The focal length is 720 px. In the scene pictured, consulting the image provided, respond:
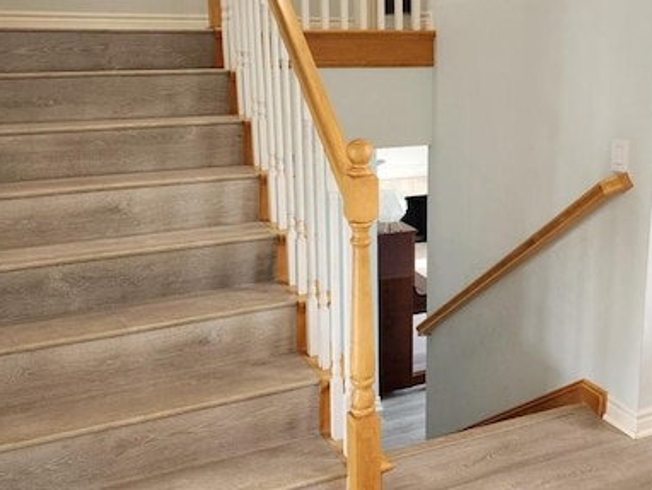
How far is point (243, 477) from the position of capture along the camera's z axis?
2.12 meters

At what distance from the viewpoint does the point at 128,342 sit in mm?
2320

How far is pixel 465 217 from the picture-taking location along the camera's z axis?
367cm

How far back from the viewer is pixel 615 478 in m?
2.33

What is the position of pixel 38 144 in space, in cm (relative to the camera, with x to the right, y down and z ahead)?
(-107, -38, 279)

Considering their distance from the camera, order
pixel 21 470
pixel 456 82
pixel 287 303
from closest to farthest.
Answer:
pixel 21 470
pixel 287 303
pixel 456 82

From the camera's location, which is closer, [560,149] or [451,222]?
[560,149]

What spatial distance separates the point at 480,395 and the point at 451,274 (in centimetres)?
67

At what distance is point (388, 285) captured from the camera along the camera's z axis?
20.7ft

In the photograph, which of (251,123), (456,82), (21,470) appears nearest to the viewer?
(21,470)

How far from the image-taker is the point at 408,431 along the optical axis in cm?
549

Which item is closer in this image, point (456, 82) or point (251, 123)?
point (251, 123)

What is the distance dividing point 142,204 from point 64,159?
386 millimetres

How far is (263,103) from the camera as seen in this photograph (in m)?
2.76

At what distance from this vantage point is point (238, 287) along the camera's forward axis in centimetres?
265

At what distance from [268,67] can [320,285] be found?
86 cm

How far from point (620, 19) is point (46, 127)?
7.04 feet

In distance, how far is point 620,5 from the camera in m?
2.36

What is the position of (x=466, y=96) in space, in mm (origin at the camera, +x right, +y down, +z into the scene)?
(694, -731, 3464)

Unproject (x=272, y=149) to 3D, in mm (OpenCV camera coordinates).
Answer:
(-197, -358, 2694)

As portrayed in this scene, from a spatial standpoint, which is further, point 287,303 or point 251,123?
point 251,123

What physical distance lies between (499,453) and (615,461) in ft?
1.30

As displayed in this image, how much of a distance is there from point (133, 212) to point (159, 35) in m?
1.06
